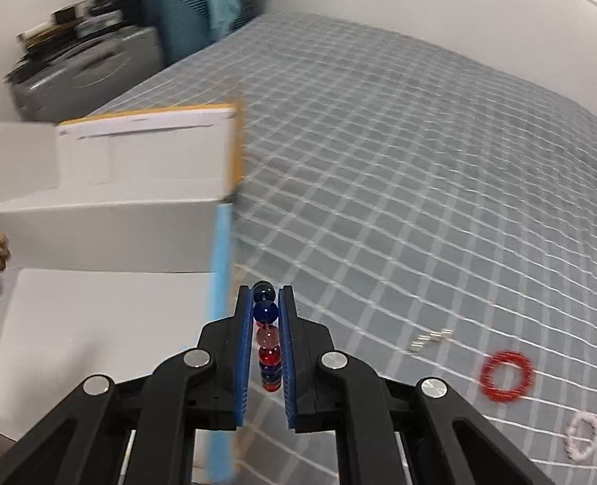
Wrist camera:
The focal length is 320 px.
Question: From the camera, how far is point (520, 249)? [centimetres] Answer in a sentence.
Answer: Point (520, 249) is at a depth of 42.8 centimetres.

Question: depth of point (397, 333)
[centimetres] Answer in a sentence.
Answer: Measured from the camera, point (397, 333) is 33.9 centimetres away.

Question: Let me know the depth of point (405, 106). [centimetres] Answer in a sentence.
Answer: The camera sees point (405, 106) at a depth of 68.5 centimetres.

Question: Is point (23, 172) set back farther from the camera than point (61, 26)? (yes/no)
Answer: no

